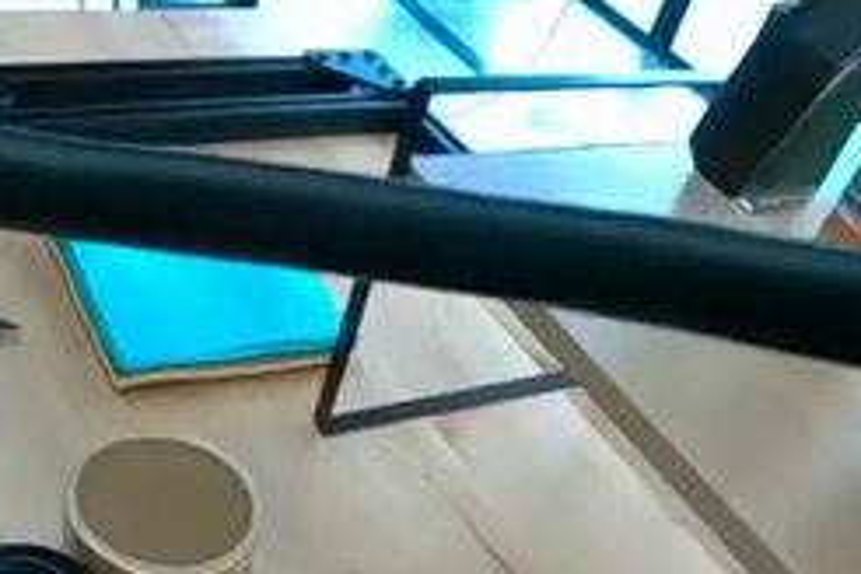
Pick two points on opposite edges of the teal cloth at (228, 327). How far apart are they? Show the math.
Physical span ≈ 12.4 cm
Endpoints: (84, 308), (334, 341)
Span in pixels = √((334 - 84)² + (341 - 308)²) = 252 px
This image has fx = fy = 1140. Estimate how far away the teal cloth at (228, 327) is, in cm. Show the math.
Depth = focal length · physical span / span in pixels = 1140 · 12.4 / 252 = 56.1 cm
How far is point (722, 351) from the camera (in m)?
0.40
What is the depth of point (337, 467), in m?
0.53
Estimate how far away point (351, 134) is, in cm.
77.2
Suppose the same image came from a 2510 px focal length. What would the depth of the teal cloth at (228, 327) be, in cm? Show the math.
Depth = focal length · physical span / span in pixels = 2510 · 12.4 / 252 = 123.5 cm
